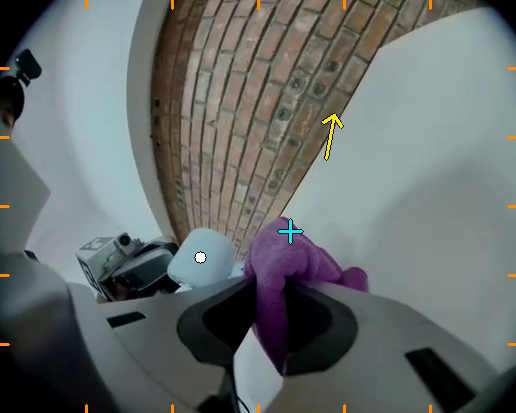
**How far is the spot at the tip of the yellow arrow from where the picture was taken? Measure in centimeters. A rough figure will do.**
Roughly 30 cm from the viewpoint.

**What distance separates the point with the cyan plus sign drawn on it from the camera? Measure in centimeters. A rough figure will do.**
Estimated at 10 cm.

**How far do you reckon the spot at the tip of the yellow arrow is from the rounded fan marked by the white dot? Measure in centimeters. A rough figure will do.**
Looks like 45 cm.

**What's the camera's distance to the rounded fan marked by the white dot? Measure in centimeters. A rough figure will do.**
11 cm.

